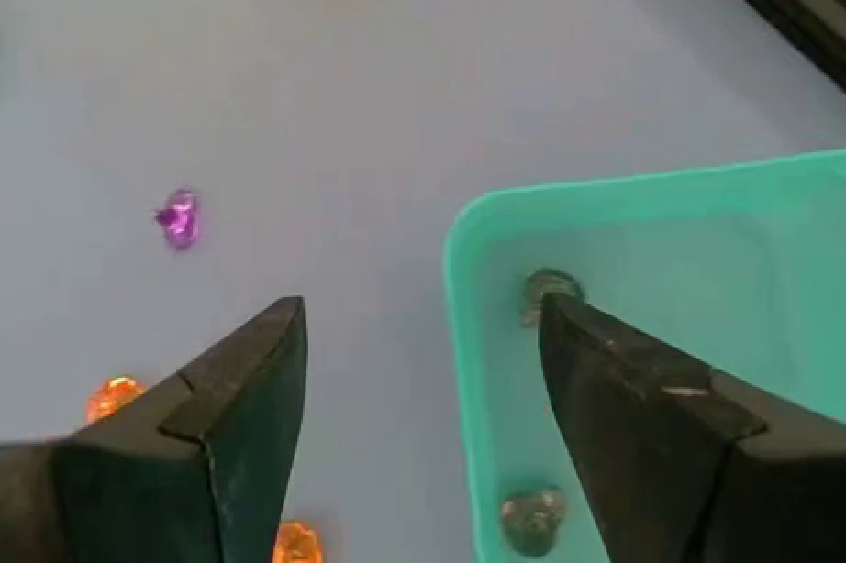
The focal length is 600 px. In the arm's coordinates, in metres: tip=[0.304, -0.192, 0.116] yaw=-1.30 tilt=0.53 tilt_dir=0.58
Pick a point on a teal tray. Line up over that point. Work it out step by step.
Teal tray: pixel (773, 261)
Spot straight below the gripper: (447, 325)
Gap right in the picture ≈ 0.114 m
Gap up in the picture ≈ 0.022 m
Picture right, in the arm's axes = (cos(yaw), sin(yaw)) = (cos(-1.30), sin(-1.30)) = (0.267, -0.964)
Picture up, in the arm's axes = (-sin(yaw), cos(yaw)) = (0.964, 0.267)
Move = gap right × picture right + gap up × picture up = 0.114 × (0.267, -0.964) + 0.022 × (0.964, 0.267) = (0.052, -0.104) m
Target = tip + move = (0.304, -0.192) + (0.052, -0.104) = (0.356, -0.296) m
Distance to move = √(0.052² + (-0.104)²) = 0.116 m
Lined up already (within 0.02 m)? 0.116 ≥ 0.02, so no
